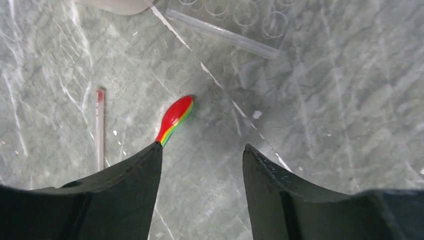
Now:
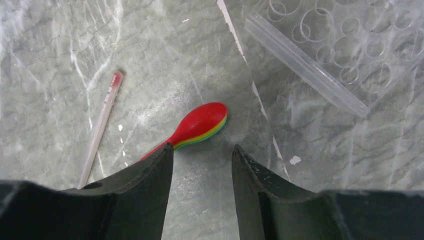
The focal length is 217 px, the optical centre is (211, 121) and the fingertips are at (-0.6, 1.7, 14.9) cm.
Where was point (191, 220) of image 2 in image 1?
[194, 192]
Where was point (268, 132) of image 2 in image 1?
[227, 98]
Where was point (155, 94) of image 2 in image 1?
[132, 97]
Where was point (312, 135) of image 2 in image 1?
[263, 89]
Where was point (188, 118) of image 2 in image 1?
[167, 113]
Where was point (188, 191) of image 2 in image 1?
[183, 168]
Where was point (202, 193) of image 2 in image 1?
[194, 166]
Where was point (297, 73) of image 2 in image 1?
[232, 43]
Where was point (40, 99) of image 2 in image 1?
[51, 130]
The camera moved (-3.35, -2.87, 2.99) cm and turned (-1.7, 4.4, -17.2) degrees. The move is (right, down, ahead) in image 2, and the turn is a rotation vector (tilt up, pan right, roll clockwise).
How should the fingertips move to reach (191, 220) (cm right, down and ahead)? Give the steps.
Same point in image 1: (194, 192)
Lens distortion: small
Corrected for the turn = (194, 192) rotated by (1.7, -4.4, 17.2) degrees = (158, 175)
Disparity in y = 175 - 220 = -45 px
Pixels from centre = 175 - 121 = 54 px
Depth = (focal length × move down - pixels from centre × move ahead) / disparity = (217 × (-2.87) - 54 × 2.99) / (-45) = (-622.79 - 161.46) / (-45) = -784.25 / (-45) = 17.4 cm
Right of the camera = (x - centre x) × depth / focal length = (191 - 211) × 17.4 / 217 = -1.6 cm
Down from the camera = (y - centre y) × depth / focal length = (220 - 121) × 17.4 / 217 = 7.9 cm
Offset = (right, down, depth) - fingertips = (-1.6, 7.9, 17.4) - (-0.6, 1.7, 14.9) = (-1.0, 6.2, 2.5) cm
Is that point where the fingertips would close? no
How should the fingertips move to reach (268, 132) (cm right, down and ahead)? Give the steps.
Same point in image 1: (227, 98)
Lens distortion: small
Corrected for the turn = (227, 98) rotated by (1.7, -4.4, 17.2) degrees = (218, 95)
Disparity in x = 218 - 268 = -50 px
Pixels from centre = 218 - 211 = 7 px
Depth = (focal length × move right - pixels from centre × move ahead) / disparity = (217 × (-3.35) - 7 × 2.99) / (-50) = (-726.95 - 20.93) / (-50) = -747.88 / (-50) = 15.0 cm
Right of the camera = (x - centre x) × depth / focal length = (268 - 211) × 15.0 / 217 = 3.9 cm
Down from the camera = (y - centre y) × depth / focal length = (132 - 121) × 15.0 / 217 = 0.8 cm
Offset = (right, down, depth) - fingertips = (3.9, 0.8, 15.0) - (-0.6, 1.7, 14.9) = (4.5, -0.9, 0.1) cm
Is that point where the fingertips would close? maybe
